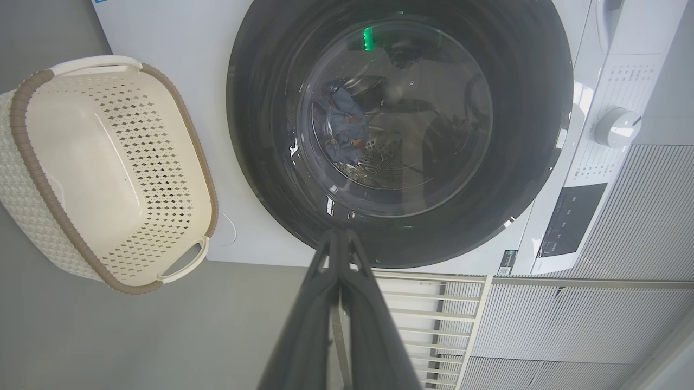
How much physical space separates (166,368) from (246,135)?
49.2 cm

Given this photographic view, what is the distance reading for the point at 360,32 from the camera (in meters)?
0.346

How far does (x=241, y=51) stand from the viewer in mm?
335

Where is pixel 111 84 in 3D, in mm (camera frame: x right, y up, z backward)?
(-304, 134, -325)

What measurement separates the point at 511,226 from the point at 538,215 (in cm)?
4.5

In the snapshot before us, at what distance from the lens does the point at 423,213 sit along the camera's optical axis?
43.6 centimetres

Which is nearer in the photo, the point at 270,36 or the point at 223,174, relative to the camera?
the point at 270,36

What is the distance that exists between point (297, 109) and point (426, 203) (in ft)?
0.832

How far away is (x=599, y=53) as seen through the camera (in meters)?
0.310

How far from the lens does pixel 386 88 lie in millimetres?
390

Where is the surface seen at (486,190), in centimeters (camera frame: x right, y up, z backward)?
(20.6, -0.3, -38.8)

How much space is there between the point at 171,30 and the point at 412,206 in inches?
17.86

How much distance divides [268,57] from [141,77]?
17.2cm

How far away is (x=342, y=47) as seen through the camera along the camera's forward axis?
362 mm

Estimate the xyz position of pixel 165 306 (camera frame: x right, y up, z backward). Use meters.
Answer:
(-0.355, -0.230, -0.500)

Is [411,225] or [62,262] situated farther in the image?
[411,225]

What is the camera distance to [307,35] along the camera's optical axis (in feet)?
1.089

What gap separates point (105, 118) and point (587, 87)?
0.684 metres

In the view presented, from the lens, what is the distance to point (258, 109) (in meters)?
0.368

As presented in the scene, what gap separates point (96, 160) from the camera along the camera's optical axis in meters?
0.387
